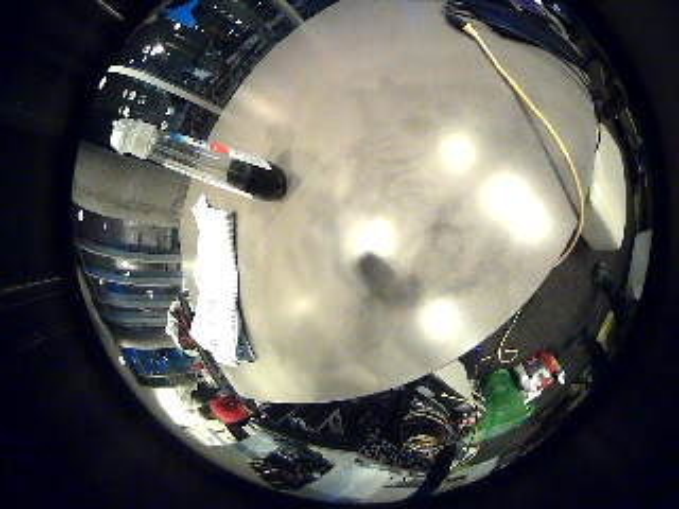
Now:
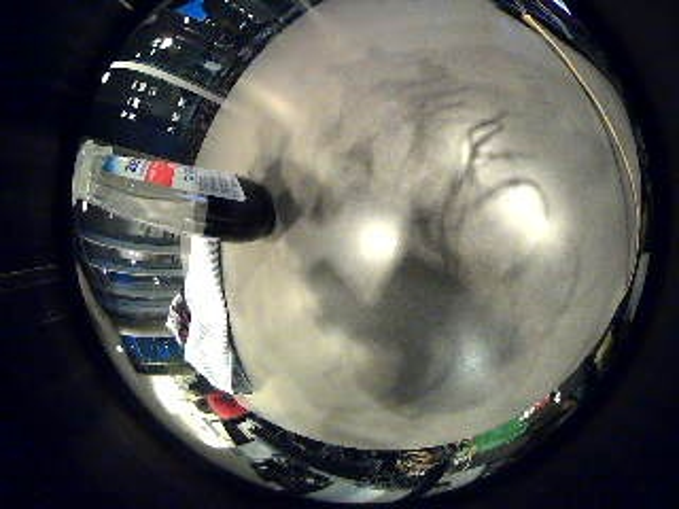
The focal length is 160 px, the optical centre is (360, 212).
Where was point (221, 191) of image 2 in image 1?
[256, 163]
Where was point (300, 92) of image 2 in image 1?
[299, 104]
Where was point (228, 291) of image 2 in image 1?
[241, 256]
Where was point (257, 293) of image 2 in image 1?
[270, 242]
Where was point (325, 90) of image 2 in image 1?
[317, 103]
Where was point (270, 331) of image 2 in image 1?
[278, 270]
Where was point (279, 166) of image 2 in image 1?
[289, 153]
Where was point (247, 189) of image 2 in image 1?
[270, 165]
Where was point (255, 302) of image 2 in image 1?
[267, 250]
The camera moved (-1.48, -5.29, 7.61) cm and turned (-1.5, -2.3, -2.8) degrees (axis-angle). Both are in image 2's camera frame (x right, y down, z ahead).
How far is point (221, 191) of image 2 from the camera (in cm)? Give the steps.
Match in image 1: (256, 163)
Lens distortion: too large to triangulate
Estimated depth ~ 8.8 cm
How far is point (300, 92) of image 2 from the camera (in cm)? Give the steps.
Match in image 1: (299, 104)
Lens distortion: too large to triangulate
Estimated depth ~ 15.4 cm
